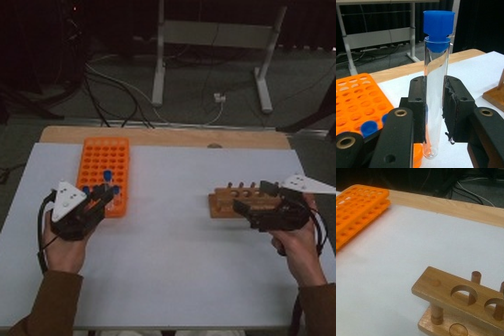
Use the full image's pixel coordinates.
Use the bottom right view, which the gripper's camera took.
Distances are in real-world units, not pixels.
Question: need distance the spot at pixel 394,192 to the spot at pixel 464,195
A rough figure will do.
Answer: ~130 centimetres

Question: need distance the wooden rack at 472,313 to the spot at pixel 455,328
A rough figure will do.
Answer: ~8 centimetres

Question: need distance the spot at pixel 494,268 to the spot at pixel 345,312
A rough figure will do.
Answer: ~23 centimetres

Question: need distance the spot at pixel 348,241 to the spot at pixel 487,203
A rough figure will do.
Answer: ~145 centimetres

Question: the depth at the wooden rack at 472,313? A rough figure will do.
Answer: ~17 centimetres

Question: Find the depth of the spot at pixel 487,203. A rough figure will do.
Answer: ~163 centimetres

